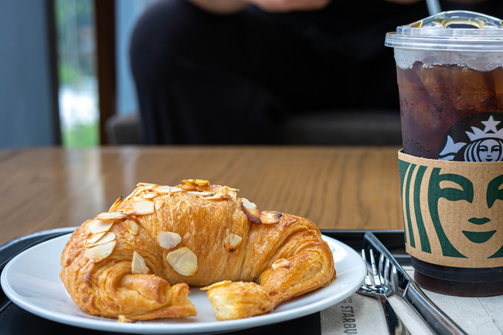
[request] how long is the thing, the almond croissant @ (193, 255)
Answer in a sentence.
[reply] At its longest, the almond croissant @ (193, 255) measures roughly 0.141 metres.
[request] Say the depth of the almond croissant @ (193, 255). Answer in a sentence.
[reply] From where the picture was taken, the almond croissant @ (193, 255) is about 0.460 metres away.
